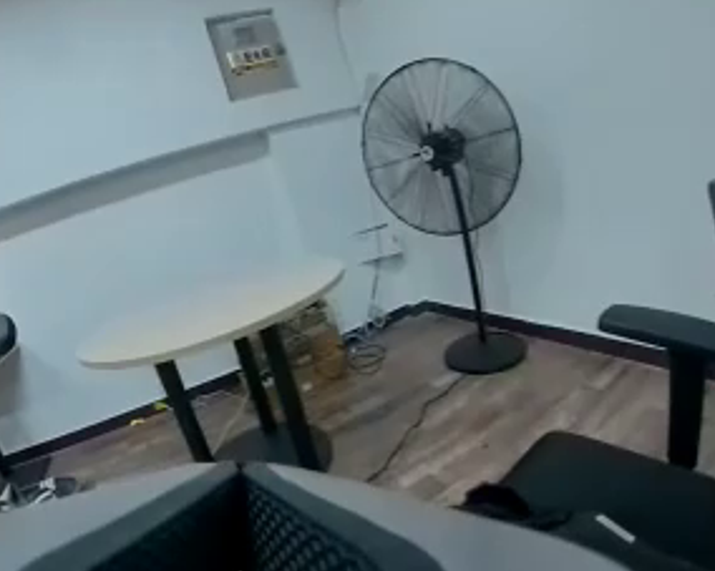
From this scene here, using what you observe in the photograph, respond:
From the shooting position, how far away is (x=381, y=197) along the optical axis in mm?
1947

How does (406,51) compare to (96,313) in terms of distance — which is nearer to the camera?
(96,313)

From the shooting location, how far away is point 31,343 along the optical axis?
159.6 cm

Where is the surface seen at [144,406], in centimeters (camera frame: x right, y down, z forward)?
(-123.5, 74.6, 197.6)

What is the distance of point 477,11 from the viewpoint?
160.3 centimetres

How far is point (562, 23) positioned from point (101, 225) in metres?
2.39

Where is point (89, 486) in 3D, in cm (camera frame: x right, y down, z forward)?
(-120.7, 99.0, 138.2)

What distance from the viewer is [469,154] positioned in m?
1.70

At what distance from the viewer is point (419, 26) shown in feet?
6.19

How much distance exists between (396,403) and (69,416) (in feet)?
6.04

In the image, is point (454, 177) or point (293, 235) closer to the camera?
point (454, 177)

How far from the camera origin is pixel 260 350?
1.95 meters

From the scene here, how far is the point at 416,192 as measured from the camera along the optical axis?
6.159 feet

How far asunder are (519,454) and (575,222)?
3.326ft

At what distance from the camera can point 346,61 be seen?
2355 mm

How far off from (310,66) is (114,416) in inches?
98.78

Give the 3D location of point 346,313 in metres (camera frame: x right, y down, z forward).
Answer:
(-0.070, 0.181, 2.528)

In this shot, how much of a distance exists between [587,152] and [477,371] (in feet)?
3.50

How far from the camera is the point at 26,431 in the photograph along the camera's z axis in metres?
1.59

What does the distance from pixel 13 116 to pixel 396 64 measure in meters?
2.20

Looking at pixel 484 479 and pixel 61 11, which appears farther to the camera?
pixel 61 11
